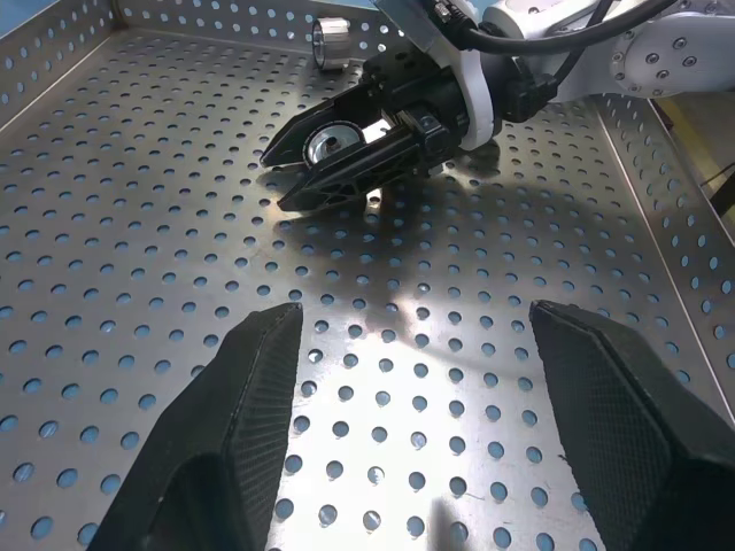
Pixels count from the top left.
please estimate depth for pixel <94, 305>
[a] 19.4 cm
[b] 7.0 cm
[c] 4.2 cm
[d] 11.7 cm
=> a
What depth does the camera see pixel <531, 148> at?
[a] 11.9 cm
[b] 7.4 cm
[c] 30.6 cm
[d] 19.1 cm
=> c
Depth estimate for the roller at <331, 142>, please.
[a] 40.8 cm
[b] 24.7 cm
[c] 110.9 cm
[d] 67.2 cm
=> b
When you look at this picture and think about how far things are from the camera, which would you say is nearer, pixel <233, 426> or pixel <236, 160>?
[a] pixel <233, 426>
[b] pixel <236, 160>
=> a
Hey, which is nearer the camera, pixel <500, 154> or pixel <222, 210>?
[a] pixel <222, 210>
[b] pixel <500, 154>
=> a
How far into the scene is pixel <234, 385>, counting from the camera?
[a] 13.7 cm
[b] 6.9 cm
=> b
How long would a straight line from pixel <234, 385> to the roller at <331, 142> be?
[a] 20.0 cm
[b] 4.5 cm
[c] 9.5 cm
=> a
